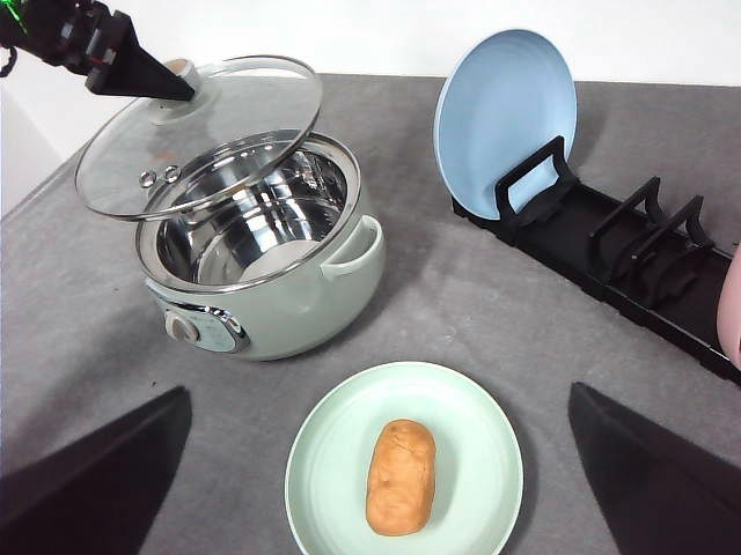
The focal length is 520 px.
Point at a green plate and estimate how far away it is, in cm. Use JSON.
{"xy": [486, 464], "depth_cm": 44.5}
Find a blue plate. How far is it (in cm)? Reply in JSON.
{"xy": [506, 110], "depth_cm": 59.0}
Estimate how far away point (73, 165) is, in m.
0.919
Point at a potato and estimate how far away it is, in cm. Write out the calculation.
Location: (402, 476)
Opposite edges: (367, 476), (435, 478)
Apparent size = sqrt((435 - 367)**2 + (478 - 476)**2) = 68 px
True size ~ 5.3 cm
Depth = focal length * true size / apparent size = 520 * 5.3 / 68 = 40.5 cm
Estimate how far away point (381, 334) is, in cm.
56.0
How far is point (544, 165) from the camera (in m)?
0.614
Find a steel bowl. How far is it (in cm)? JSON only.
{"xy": [249, 226], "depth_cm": 63.3}
